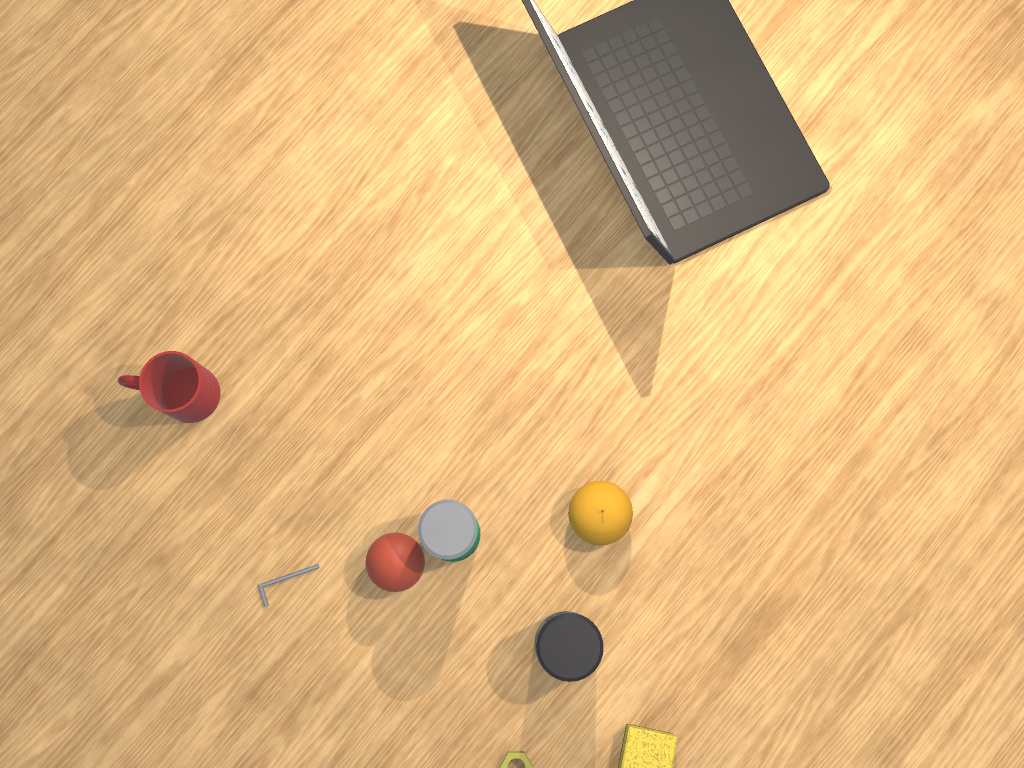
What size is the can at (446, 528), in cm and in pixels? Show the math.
Actual size ≈ 6.9 cm
Opposite edges: (421, 516), (477, 544)
Size in the image = √((477 - 421)² + (544 - 516)²) = 63 px
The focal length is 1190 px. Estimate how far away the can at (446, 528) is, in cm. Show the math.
Distance = focal length · actual size / size in the image = 1190 · 6.9 / 63 = 130.3 cm
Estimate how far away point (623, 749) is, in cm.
136.1
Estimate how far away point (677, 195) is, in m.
1.484
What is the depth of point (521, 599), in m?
1.412
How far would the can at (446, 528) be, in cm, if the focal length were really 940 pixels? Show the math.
Distance = focal length · actual size / size in the image = 940 · 6.9 / 63 = 103.0 cm
